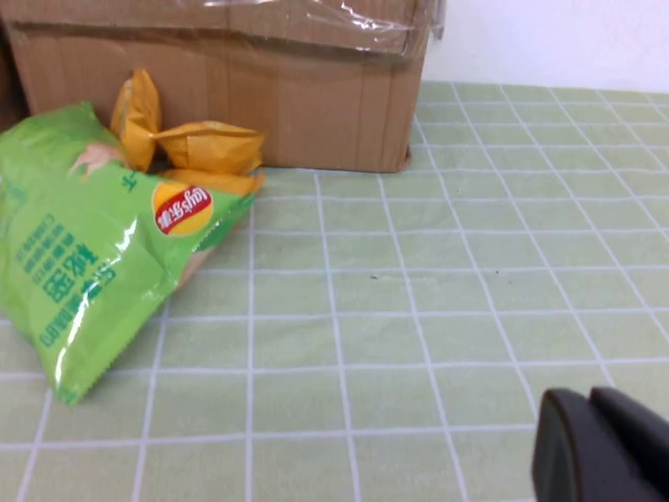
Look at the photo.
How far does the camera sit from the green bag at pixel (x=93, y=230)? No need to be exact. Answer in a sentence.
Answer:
The green bag at pixel (x=93, y=230) is at a depth of 0.31 m.
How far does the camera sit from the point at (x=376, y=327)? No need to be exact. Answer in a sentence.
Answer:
The point at (x=376, y=327) is at a depth of 0.37 m.
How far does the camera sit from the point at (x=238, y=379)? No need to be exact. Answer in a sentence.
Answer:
The point at (x=238, y=379) is at a depth of 0.33 m.
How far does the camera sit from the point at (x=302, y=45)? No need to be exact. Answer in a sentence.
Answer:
The point at (x=302, y=45) is at a depth of 0.42 m.
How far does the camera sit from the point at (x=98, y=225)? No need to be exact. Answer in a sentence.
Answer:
The point at (x=98, y=225) is at a depth of 0.31 m.
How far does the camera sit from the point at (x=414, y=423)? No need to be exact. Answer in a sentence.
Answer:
The point at (x=414, y=423) is at a depth of 0.32 m.
